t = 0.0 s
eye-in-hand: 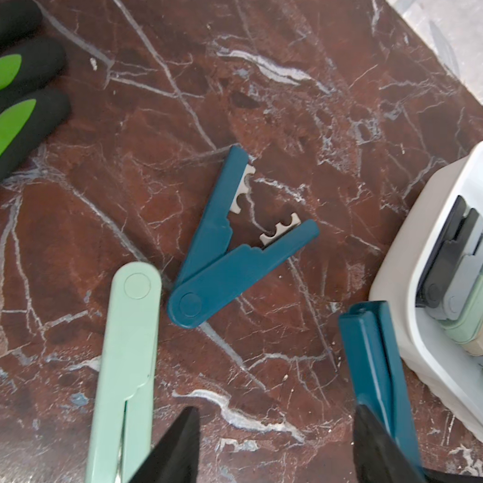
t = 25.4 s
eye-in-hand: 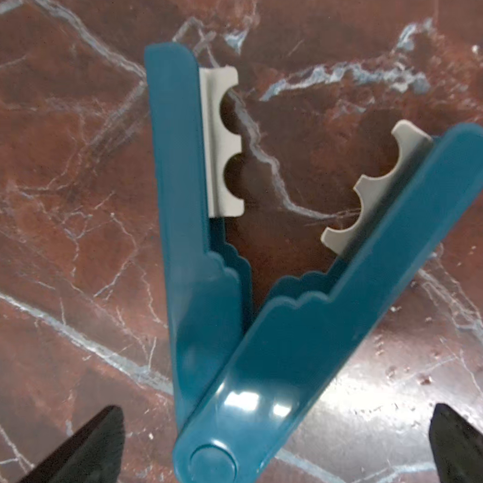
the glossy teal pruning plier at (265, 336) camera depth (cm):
9.5
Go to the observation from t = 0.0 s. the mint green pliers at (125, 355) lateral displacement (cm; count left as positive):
9.7
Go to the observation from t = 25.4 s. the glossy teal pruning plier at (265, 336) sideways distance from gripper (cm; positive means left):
0.3
